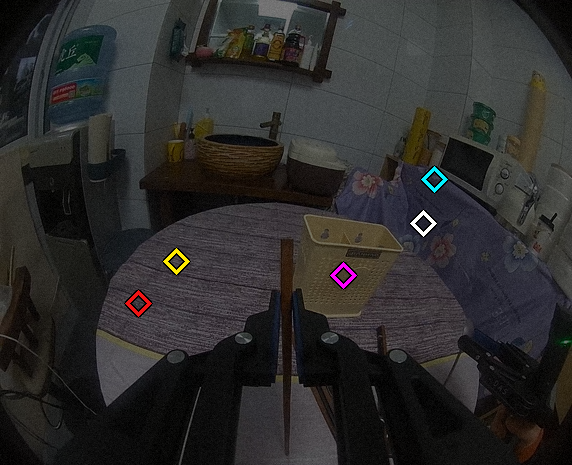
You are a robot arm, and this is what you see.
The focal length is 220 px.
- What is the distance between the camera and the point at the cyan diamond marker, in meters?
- Close to 0.851 m.
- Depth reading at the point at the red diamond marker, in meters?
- It's about 0.285 m away.
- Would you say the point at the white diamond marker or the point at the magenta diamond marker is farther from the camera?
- The point at the white diamond marker is deeper.
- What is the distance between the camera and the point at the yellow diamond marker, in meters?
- I'd estimate 0.389 m.
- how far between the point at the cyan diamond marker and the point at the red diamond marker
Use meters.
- Somewhere around 1.176 m.
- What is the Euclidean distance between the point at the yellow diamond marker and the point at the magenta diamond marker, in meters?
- Around 0.308 m, point to point.
